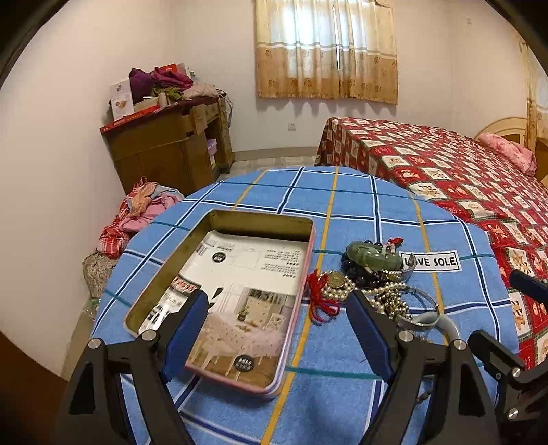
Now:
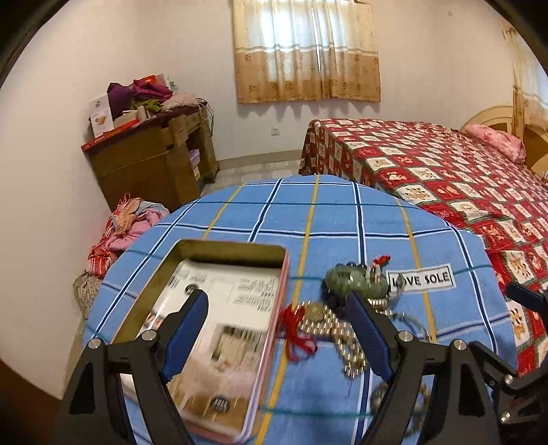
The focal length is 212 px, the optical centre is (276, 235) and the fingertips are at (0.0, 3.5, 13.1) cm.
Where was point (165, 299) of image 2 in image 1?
[192, 265]
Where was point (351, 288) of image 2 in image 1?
[369, 259]
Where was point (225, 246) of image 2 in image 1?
[255, 217]
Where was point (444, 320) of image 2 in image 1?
[451, 298]
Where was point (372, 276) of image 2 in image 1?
[387, 252]
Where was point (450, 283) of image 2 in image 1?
[456, 267]
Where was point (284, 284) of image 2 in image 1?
[310, 254]
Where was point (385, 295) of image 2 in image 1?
[399, 268]
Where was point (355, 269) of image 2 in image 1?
[372, 246]
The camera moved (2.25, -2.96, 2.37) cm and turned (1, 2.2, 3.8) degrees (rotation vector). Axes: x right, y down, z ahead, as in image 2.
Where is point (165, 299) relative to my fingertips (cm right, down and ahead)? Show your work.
In image 1: (192, 265)
Lens distortion: too large to triangulate
Depth ≈ 23.1 cm
Right of the camera ≈ -14.0 cm
Down from the camera ≈ 8.0 cm
Offset = (right, down, depth) - fingertips = (-14.0, 8.0, 23.1) - (0.0, 3.5, 13.1) = (-14.0, 4.5, 10.0) cm
Between the fingers? no
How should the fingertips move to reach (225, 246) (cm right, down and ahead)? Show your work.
In image 1: (255, 217)
Lens distortion: small
With the camera's turn undone = (255, 217) rotated by (-1, -2.2, -3.8) degrees = (246, 222)
Parallax in y = 222 - 246 = -24 px
Pixels from centre = 222 - 235 = -13 px
Depth = (focal length * move down - pixels from centre * move ahead) / parallax = (212 * (-2.96) - (-13) * 2.37) / (-24) = (-627.52 - (-30.81)) / (-24) = -596.71 / (-24) = 24.9 cm
Right of the camera ≈ -6.2 cm
Down from the camera ≈ 1.3 cm
Offset = (right, down, depth) - fingertips = (-6.2, 1.3, 24.9) - (0.0, 3.5, 13.1) = (-6.2, -2.2, 11.8) cm
Between the fingers? no
